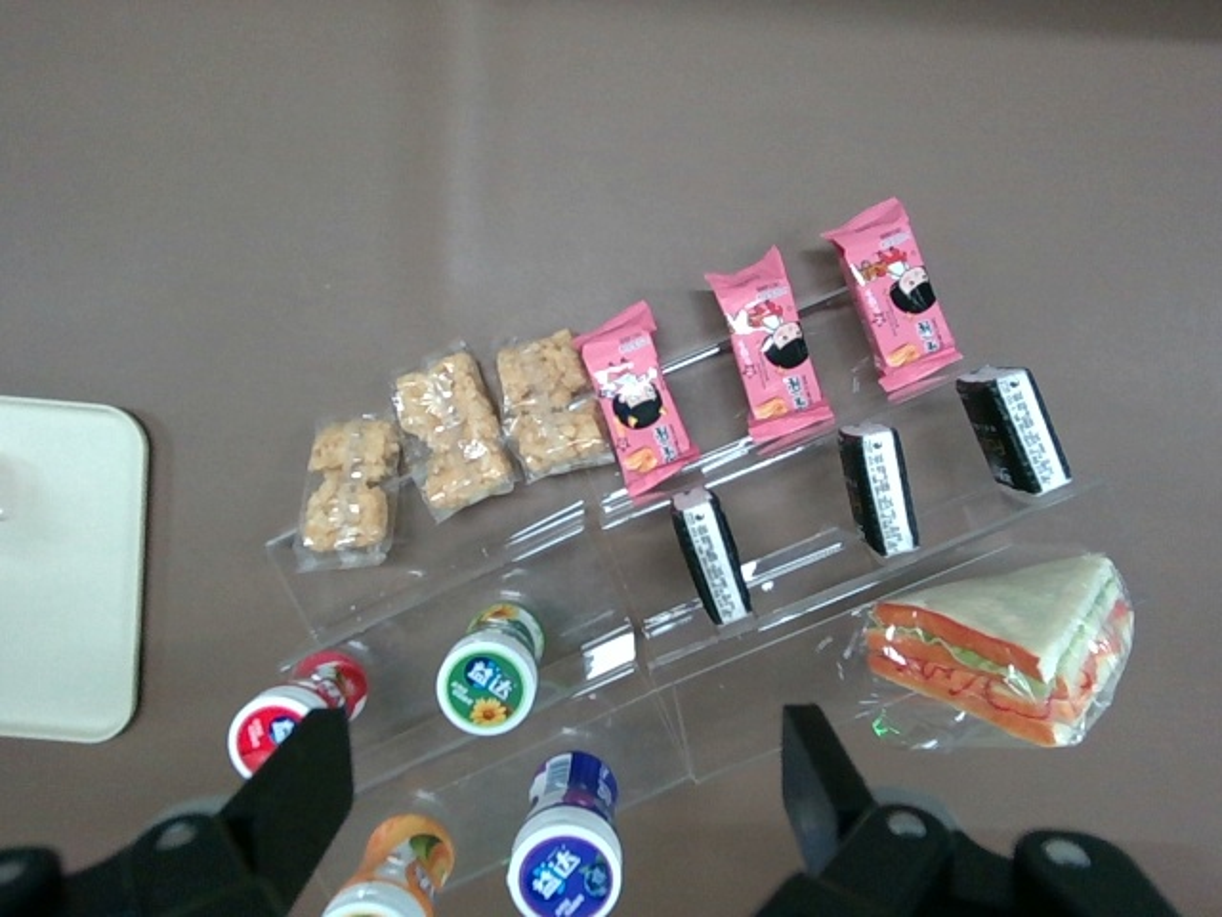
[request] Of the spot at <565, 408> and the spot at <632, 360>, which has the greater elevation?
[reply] the spot at <632, 360>
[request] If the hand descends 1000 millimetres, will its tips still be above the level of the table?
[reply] no
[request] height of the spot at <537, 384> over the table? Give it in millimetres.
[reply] 35 millimetres
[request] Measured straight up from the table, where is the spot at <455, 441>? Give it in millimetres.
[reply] 40 millimetres
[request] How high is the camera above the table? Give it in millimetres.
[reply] 569 millimetres
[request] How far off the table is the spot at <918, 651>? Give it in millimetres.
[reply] 189 millimetres
